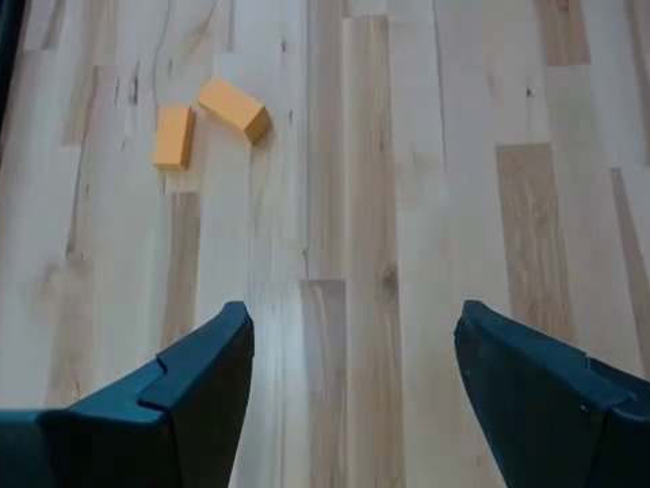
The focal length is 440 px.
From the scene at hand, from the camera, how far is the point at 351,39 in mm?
428

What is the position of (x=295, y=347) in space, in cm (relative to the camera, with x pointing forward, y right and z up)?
(36.2, -2.4, -8.6)

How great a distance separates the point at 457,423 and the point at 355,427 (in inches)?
3.06

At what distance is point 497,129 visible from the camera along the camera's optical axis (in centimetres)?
39.0

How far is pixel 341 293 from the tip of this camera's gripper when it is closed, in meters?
0.261

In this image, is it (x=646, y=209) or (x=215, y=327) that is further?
(x=646, y=209)

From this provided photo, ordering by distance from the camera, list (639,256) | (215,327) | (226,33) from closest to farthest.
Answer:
1. (215,327)
2. (639,256)
3. (226,33)

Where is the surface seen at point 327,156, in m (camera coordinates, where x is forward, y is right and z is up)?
(0.401, 0.001, 0.079)

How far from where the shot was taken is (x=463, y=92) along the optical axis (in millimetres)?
402

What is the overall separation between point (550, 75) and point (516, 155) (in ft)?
0.276

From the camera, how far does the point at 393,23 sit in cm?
42.8

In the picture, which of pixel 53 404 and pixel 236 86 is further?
pixel 236 86

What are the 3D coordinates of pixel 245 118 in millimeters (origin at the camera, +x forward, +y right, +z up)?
(386, -70, 110)

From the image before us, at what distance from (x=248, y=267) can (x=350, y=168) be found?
12.6 centimetres

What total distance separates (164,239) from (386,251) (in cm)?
20.1

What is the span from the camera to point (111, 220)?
40.8cm

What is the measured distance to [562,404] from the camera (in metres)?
0.067

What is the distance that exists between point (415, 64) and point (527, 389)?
39.3cm

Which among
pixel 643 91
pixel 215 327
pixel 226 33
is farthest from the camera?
pixel 226 33

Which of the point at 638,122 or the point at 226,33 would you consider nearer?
the point at 638,122

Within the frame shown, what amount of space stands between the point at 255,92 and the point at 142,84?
4.75 inches

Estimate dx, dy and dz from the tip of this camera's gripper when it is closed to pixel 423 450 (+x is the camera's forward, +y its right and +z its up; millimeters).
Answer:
(224, 68, -137)

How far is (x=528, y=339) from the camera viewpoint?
0.082m

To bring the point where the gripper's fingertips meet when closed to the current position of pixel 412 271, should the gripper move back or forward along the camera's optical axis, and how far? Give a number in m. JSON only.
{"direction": "forward", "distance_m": 0.258}

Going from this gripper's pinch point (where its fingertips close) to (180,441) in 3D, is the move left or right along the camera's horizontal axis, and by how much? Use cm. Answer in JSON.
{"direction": "left", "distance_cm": 2.7}

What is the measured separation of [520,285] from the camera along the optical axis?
0.356 meters

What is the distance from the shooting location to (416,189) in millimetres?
385
